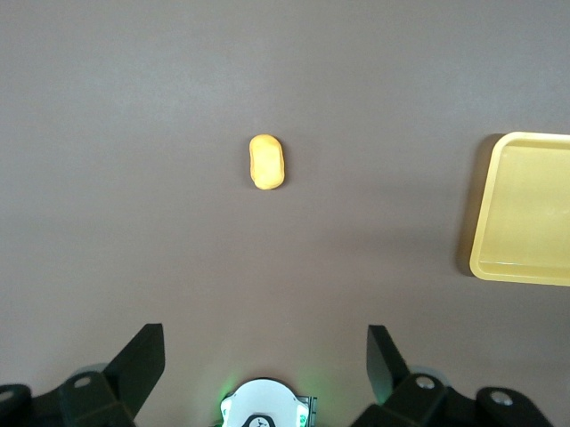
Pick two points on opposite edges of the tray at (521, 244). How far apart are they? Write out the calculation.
Real size ≈ 26.1 cm
Edges: (519, 281), (529, 133)
Apparent size = √((529 − 519)² + (281 − 133)²) = 148 px
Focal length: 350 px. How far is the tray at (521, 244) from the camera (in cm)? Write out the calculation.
Depth = focal length × real size ÷ apparent size = 350 × 26.1 ÷ 148 = 61.7 cm
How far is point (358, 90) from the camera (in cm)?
57.8
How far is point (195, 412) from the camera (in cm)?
75.1
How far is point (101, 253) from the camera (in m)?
0.677
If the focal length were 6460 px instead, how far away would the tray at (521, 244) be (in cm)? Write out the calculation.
Depth = focal length × real size ÷ apparent size = 6460 × 26.1 ÷ 148 = 1139.2 cm
